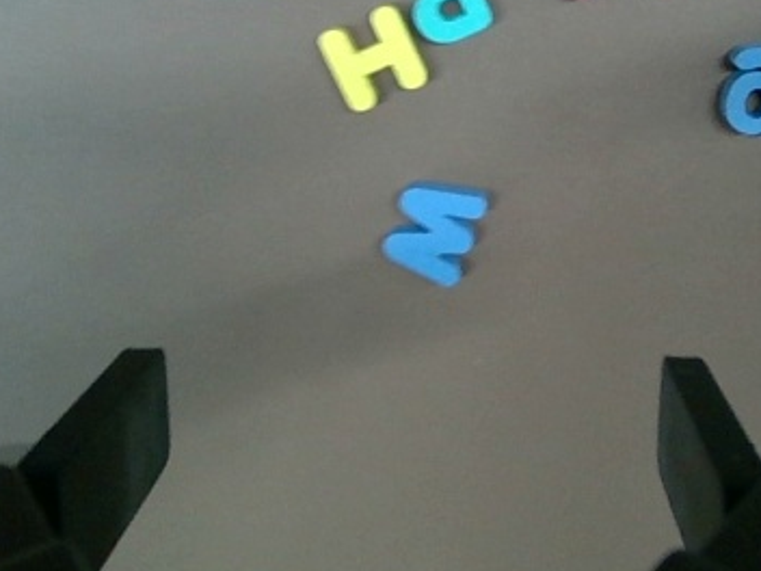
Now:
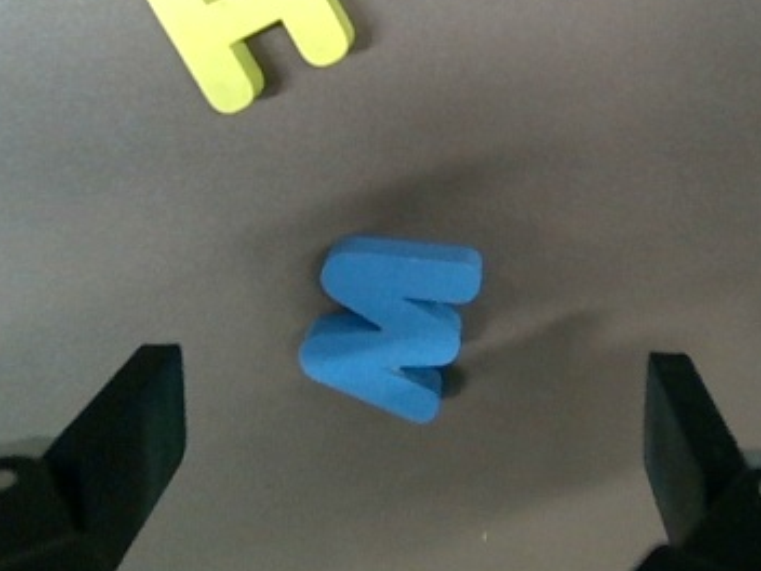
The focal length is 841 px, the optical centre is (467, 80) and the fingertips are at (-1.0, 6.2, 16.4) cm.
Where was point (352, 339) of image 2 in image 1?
[413, 237]
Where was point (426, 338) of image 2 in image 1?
[454, 238]
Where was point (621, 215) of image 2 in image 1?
[562, 174]
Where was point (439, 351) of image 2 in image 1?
[461, 246]
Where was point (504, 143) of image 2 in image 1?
[502, 134]
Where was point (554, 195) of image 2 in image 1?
[526, 163]
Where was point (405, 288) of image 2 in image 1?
[445, 210]
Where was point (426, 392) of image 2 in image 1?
[452, 268]
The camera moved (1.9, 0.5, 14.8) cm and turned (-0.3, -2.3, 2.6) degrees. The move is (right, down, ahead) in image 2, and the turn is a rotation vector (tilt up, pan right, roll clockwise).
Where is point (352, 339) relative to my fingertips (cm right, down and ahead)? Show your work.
In image 1: (413, 237)
Lens distortion: small
With the camera's turn undone = (413, 237) rotated by (0.3, 2.3, -2.6) degrees = (454, 234)
Shift in y = 234 - 339 = -105 px
Pixels from centre = 234 - 80 = 154 px
Depth = (focal length * move down - pixels from centre * move ahead) / shift = (841 * 0.5 - 154 * 14.8) / (-105) = (420.5 - 2279.2) / (-105) = -1858.7 / (-105) = 17.7 cm
Right of the camera = (x - centre x) * depth / focal length = (352 - 467) * 17.7 / 841 = -2.4 cm
Down from the camera = (y - centre y) * depth / focal length = (339 - 80) * 17.7 / 841 = 5.5 cm
From the fingertips = (right, down, depth) - fingertips = (-2.4, 5.5, 17.7) - (-1.0, 6.2, 16.4) = (-1.4, -0.7, 1.3) cm
Is that point where the fingertips would close? maybe
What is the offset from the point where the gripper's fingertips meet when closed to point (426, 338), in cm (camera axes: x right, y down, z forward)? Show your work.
In image 1: (454, 238)
Lens distortion: small
With the camera's turn undone = (454, 238) rotated by (0.3, 2.3, -2.6) degrees = (495, 233)
Shift in y = 233 - 338 = -105 px
Pixels from centre = 233 - 80 = 153 px
Depth = (focal length * move down - pixels from centre * move ahead) / shift = (841 * 0.5 - 153 * 14.8) / (-105) = (420.5 - 2264.4) / (-105) = -1843.9 / (-105) = 17.6 cm
Right of the camera = (x - centre x) * depth / focal length = (426 - 467) * 17.6 / 841 = -0.9 cm
Down from the camera = (y - centre y) * depth / focal length = (338 - 80) * 17.6 / 841 = 5.4 cm
From the fingertips = (right, down, depth) - fingertips = (-0.9, 5.4, 17.6) - (-1.0, 6.2, 16.4) = (0.1, -0.8, 1.2) cm
Is that point where the fingertips would close? maybe
